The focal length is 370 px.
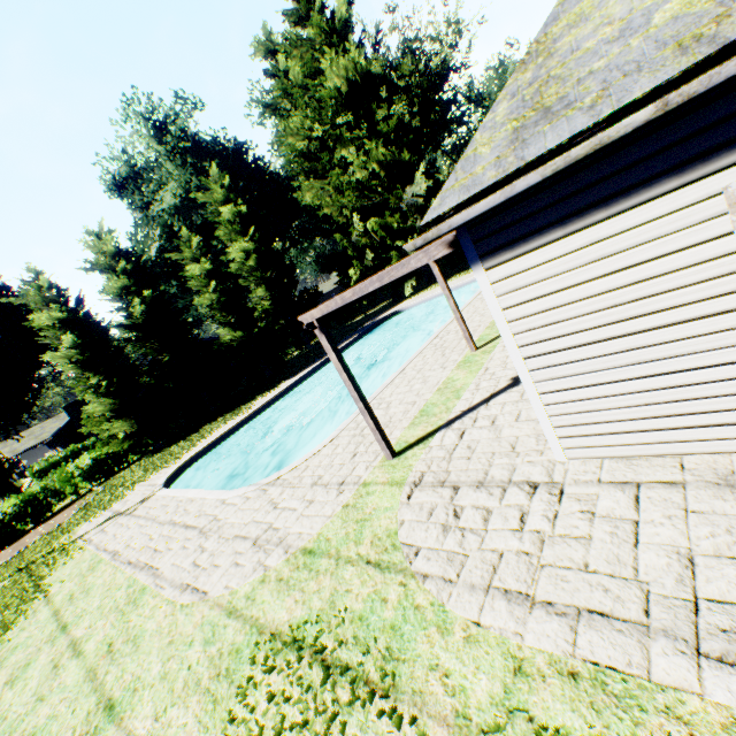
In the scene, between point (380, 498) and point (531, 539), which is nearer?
point (531, 539)

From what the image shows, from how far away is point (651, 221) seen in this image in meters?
3.22

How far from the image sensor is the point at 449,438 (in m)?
6.75

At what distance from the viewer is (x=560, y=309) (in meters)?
3.96

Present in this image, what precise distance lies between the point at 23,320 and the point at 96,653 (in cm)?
4465

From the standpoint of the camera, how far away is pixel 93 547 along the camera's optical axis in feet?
37.2

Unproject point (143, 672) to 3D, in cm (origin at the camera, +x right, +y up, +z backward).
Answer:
(-311, -421, -510)

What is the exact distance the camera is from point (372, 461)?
7430 mm

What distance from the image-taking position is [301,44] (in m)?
26.9

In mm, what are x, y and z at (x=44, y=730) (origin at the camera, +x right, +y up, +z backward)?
(-4402, -4934, -5004)

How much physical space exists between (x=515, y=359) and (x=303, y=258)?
2833 inches

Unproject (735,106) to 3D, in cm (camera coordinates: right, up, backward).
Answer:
(267, 190, -267)

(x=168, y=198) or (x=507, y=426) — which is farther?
(x=168, y=198)

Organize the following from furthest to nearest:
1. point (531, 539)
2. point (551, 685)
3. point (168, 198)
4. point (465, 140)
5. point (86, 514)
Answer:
point (465, 140) > point (168, 198) > point (86, 514) > point (531, 539) > point (551, 685)

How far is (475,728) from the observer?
274cm

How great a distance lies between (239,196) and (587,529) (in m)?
45.0

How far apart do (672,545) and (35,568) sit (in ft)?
56.5

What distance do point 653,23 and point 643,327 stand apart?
2.46 m

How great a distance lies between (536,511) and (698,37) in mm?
4331

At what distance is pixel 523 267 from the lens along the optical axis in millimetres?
3963

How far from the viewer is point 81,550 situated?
11781 millimetres

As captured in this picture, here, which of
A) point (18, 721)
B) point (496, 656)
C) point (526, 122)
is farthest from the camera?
point (18, 721)

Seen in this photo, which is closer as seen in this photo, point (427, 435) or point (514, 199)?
point (514, 199)
